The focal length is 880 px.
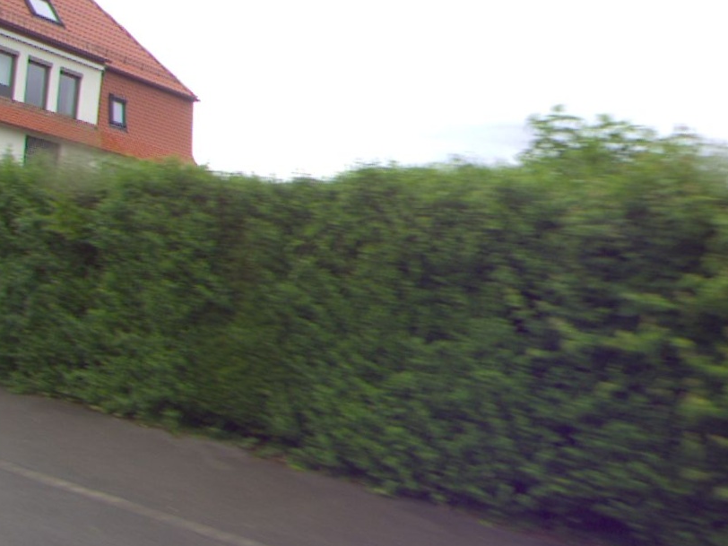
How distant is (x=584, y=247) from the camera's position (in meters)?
5.86

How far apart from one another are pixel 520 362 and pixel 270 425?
248cm

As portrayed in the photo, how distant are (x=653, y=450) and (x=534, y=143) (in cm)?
307

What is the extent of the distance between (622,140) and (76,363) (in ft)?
18.5

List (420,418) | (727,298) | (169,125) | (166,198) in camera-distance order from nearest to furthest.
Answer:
(727,298)
(420,418)
(166,198)
(169,125)

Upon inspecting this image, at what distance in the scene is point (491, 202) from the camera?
246 inches

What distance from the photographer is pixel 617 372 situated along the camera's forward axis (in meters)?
5.58

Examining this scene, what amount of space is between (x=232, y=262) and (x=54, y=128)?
26863mm

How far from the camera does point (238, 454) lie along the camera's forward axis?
7.42 m

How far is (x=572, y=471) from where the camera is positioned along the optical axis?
227 inches

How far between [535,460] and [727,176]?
2.25 meters

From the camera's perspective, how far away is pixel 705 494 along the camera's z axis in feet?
17.1

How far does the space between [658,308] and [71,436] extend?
190 inches

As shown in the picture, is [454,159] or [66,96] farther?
[66,96]

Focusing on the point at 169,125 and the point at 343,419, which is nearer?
the point at 343,419

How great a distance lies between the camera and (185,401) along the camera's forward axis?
8058mm

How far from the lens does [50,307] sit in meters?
9.27

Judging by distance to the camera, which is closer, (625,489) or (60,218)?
(625,489)

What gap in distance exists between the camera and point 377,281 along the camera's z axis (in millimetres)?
6840

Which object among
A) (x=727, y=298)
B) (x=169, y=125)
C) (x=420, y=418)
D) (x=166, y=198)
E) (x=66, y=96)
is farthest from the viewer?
(x=169, y=125)

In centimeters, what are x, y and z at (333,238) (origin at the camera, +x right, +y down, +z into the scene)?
(-22, -26, 709)

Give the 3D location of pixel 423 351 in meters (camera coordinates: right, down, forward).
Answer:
(0.45, 0.56, 6.48)

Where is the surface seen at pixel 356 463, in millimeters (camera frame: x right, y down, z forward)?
(-52, 1431, 6911)
